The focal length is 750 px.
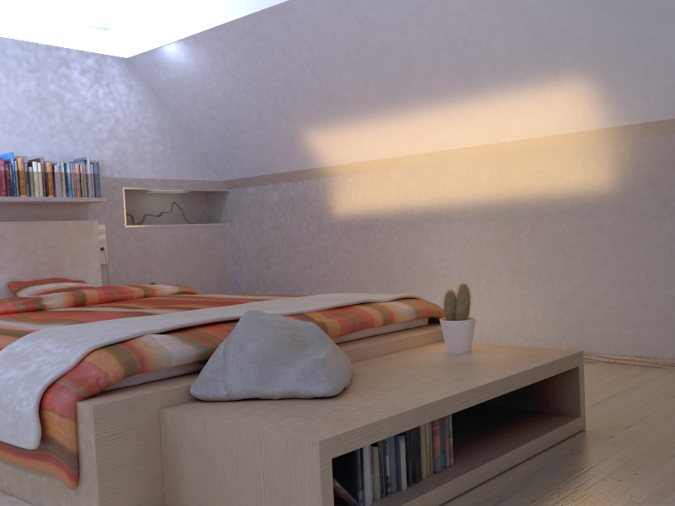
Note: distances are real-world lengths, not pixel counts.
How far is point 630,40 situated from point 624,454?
6.92 feet

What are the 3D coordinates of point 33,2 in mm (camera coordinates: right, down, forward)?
(-1951, -1601, 4817)

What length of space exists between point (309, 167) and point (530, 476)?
11.8ft

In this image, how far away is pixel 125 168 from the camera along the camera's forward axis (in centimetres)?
559

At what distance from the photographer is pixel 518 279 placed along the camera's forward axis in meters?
4.58

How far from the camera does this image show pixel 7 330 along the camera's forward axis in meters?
2.82

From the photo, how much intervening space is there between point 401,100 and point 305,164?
1.15m

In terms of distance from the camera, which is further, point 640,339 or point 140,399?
point 640,339

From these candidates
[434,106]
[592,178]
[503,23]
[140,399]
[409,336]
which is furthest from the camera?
[434,106]

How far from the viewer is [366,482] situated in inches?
78.4

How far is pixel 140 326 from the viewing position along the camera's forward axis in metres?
2.52

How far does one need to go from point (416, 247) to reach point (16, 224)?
2639mm

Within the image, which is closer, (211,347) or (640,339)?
(211,347)

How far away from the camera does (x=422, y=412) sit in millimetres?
2069

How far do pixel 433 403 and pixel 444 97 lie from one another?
2.76m

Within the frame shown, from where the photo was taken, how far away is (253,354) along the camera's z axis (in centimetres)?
230

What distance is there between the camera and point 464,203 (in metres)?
4.81

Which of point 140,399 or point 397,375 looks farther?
point 397,375

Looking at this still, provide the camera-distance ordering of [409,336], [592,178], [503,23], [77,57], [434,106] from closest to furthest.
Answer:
[409,336] → [503,23] → [592,178] → [434,106] → [77,57]

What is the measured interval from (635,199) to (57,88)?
3827 mm

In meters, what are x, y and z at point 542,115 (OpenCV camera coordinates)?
(1.16, -0.77, 4.25)

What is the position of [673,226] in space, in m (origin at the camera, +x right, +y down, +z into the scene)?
(1.77, -0.14, 3.97)

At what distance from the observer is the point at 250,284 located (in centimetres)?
621
